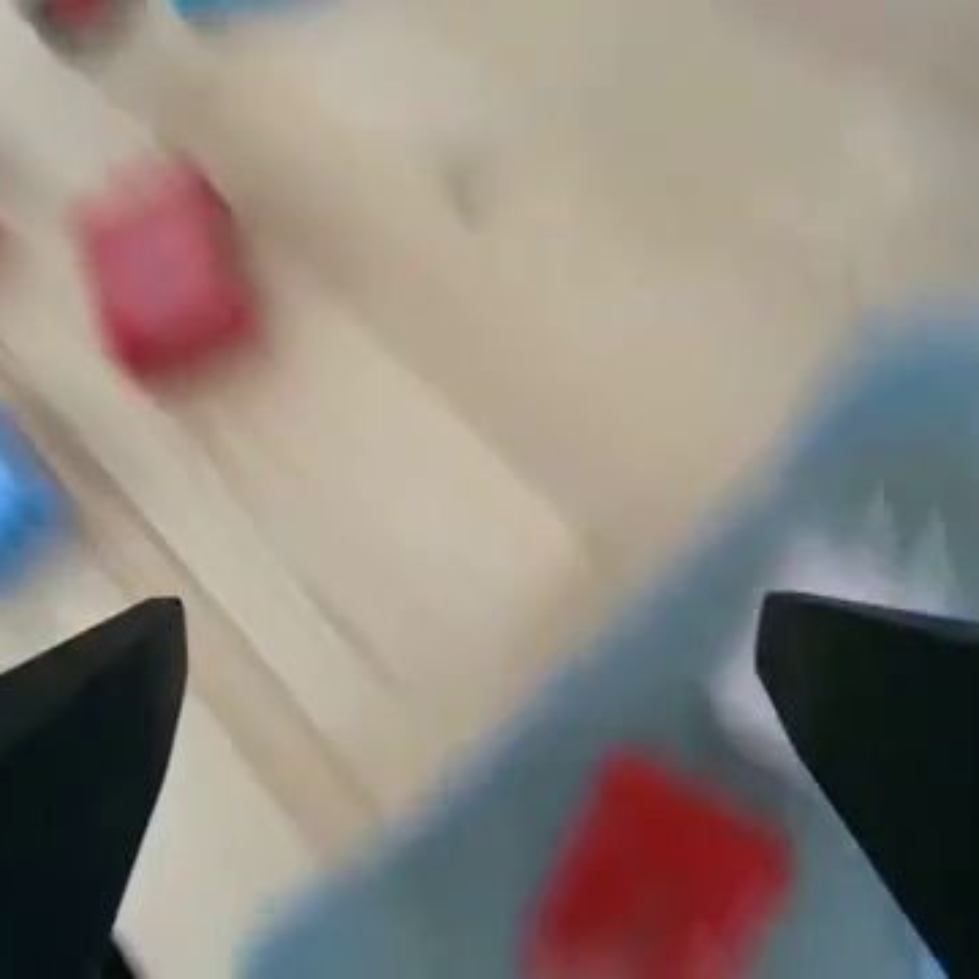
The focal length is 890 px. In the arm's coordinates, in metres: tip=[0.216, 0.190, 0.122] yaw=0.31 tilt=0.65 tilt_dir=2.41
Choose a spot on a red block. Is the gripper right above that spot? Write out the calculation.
Red block: at (656, 866)
Spot straight below the gripper: (629, 649)
Error right in the image ≈ 0.007 m
Error up in the image ≈ -0.050 m
Image right, in the arm's axes = (cos(yaw), sin(yaw)) = (cos(0.31), sin(0.31)) = (0.952, 0.305)
Image up, in the arm's axes = (-sin(yaw), cos(yaw)) = (-0.305, 0.952)
Move = error right × image right + error up × image up = 0.007 × (0.952, 0.305) + (-0.050) × (-0.305, 0.952) = (0.022, -0.045) m
Goal = tip + move = (0.216, 0.190) + (0.022, -0.045) = (0.238, 0.145) m
Distance to move = √(0.022² + (-0.045)²) = 0.050 m
Lined up (within 0.02 m)? 0.050 ≥ 0.02, so no
